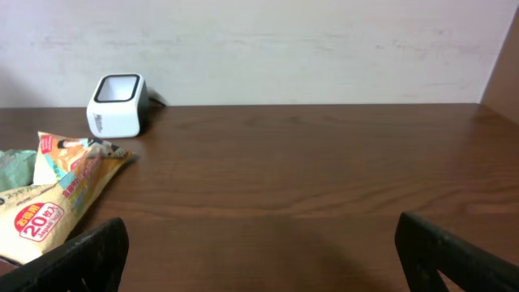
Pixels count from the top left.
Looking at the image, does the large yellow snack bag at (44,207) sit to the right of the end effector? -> Nope.
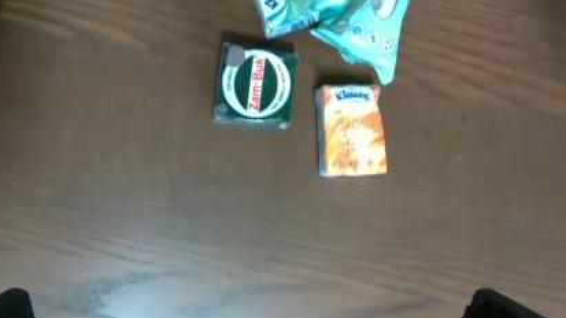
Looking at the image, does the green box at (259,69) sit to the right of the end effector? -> Yep.
